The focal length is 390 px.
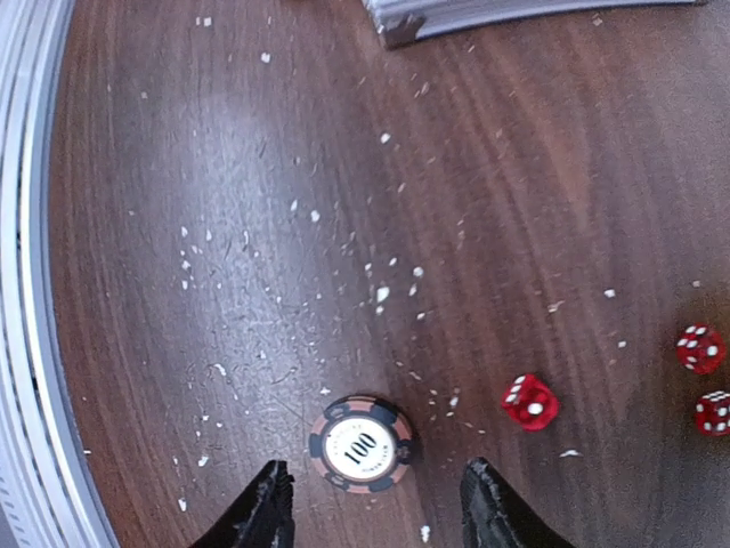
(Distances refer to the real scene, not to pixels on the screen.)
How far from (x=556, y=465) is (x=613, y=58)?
0.182 metres

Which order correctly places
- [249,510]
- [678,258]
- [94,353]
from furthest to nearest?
[94,353] → [678,258] → [249,510]

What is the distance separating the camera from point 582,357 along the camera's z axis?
13.4cm

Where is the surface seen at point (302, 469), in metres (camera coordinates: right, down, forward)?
(-0.028, 0.083, 0.145)

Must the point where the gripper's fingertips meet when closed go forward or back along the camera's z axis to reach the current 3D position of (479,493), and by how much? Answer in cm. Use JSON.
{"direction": "back", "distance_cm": 1.7}

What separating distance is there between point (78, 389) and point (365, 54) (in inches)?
8.88

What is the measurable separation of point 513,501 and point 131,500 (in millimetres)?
198

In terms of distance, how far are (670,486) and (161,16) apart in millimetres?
366

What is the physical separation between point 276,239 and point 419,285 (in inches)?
2.33

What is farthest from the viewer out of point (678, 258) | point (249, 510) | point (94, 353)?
point (94, 353)

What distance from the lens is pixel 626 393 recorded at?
0.426 ft

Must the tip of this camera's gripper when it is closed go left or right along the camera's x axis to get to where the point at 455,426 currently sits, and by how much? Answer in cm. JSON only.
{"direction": "right", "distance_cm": 3.1}

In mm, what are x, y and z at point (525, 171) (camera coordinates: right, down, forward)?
(61, -39, 141)

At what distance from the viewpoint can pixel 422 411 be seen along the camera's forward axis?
0.141 meters

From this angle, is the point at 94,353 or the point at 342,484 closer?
the point at 342,484

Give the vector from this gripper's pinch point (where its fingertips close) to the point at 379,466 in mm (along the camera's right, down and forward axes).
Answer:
(2, 20, 44)

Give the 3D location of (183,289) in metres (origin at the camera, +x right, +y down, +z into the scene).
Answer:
(-0.082, 0.008, 0.157)

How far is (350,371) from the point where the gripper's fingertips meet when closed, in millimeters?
56

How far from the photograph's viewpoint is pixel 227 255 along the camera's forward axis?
0.507 feet

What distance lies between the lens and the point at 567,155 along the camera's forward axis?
0.138 metres

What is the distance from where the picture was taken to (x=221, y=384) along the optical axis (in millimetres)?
152

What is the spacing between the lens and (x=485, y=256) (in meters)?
0.141

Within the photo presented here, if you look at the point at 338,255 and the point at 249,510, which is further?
the point at 338,255

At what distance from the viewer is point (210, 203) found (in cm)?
15.7

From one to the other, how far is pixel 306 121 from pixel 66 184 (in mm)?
150

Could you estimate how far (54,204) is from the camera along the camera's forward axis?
0.173m
